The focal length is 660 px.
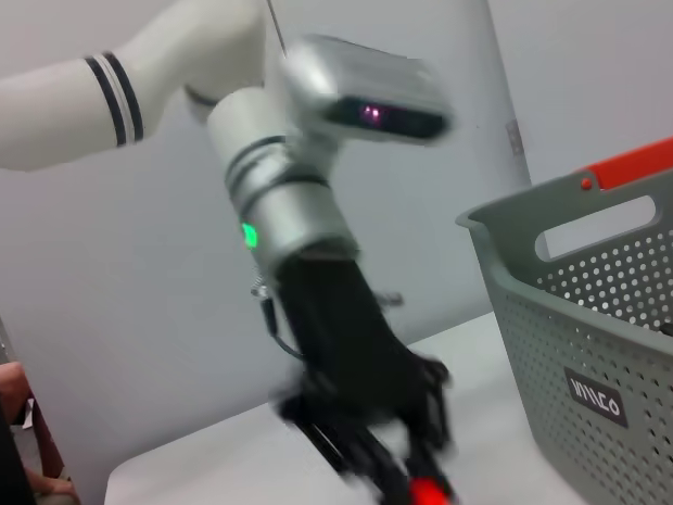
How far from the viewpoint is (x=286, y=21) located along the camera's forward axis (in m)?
0.790

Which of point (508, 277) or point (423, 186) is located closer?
point (508, 277)

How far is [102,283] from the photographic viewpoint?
0.790 m

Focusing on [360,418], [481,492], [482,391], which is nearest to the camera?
[360,418]

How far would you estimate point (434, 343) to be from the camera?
2.689 ft

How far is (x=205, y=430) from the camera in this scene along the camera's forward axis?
792mm

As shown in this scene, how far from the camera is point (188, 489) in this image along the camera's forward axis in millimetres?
658

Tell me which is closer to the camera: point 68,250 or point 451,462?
point 451,462

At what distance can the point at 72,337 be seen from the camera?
31.14 inches

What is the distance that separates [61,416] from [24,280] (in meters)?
0.169

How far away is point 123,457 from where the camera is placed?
31.91 inches

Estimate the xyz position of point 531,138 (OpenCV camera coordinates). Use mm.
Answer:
(246, -144, 831)

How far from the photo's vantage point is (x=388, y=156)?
32.95 inches

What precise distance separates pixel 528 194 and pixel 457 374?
0.836ft

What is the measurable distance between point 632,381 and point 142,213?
0.611 metres

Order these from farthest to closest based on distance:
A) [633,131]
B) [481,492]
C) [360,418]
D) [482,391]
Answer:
1. [633,131]
2. [482,391]
3. [481,492]
4. [360,418]

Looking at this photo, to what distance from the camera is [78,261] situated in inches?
30.82

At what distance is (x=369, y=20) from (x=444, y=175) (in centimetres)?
21.4

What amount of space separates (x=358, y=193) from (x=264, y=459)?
347mm

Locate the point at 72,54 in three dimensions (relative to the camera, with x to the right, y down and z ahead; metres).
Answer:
(-0.298, -0.223, 0.752)

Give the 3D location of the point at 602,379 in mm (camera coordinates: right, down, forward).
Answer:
(139, 67, 345)

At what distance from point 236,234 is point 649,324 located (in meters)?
0.471

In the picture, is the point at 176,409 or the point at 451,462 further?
the point at 176,409
